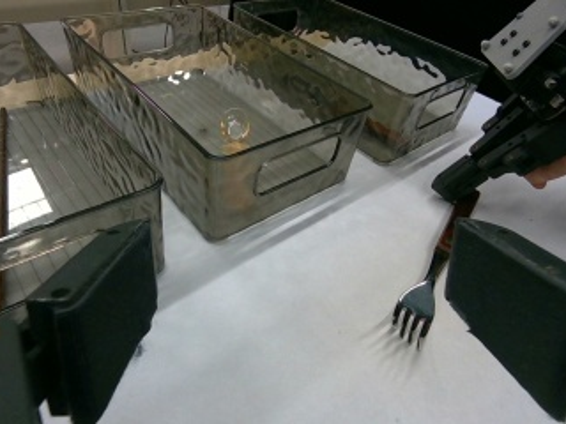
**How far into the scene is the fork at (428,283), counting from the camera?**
26.5 cm

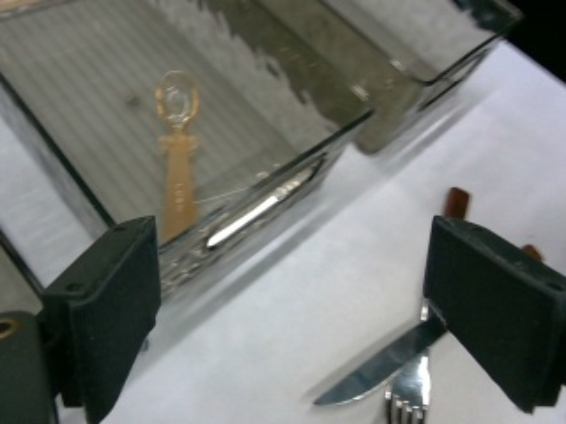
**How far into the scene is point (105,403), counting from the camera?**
7.0 cm

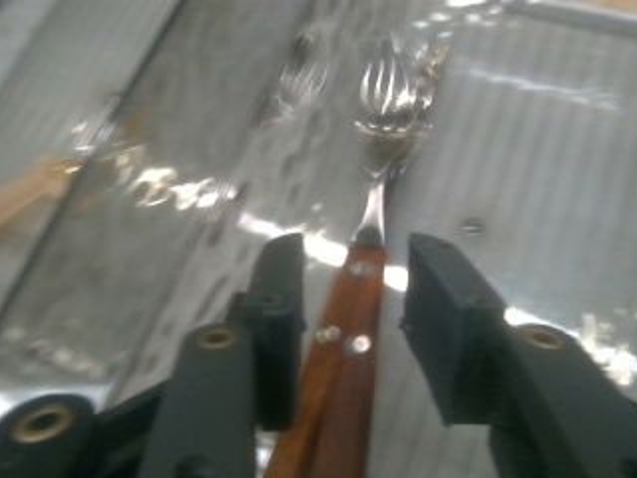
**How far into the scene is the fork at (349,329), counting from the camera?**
16.8 cm

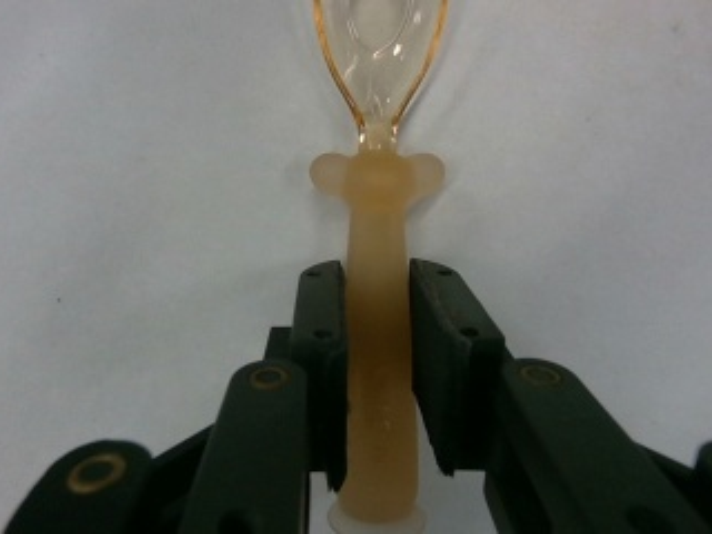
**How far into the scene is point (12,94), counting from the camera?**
10.7 cm

